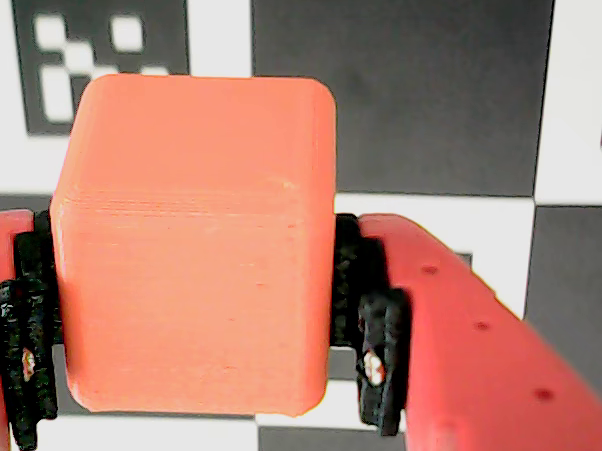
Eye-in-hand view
In camera coordinates, the spot at pixel (213, 312) has a depth of ten centimetres.
The spot at pixel (255, 261) appears at a camera distance of ten centimetres.
Seen from the camera, the spot at pixel (193, 370) lies at a depth of ten centimetres.
The spot at pixel (194, 272) appears at a camera distance of ten centimetres.
The camera sees the spot at pixel (226, 327) at a depth of ten centimetres.
